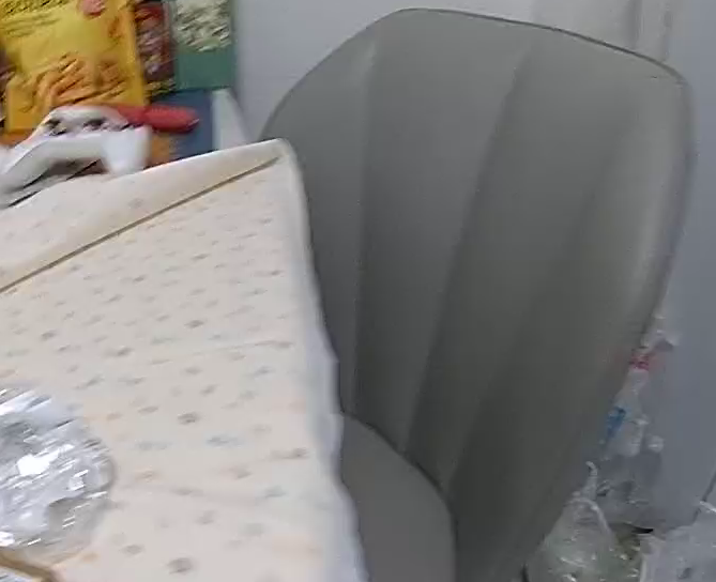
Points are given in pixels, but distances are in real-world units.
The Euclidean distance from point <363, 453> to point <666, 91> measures 19.2 in.
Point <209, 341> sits 14.3 in from the camera.
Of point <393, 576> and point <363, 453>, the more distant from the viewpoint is point <363, 453>.
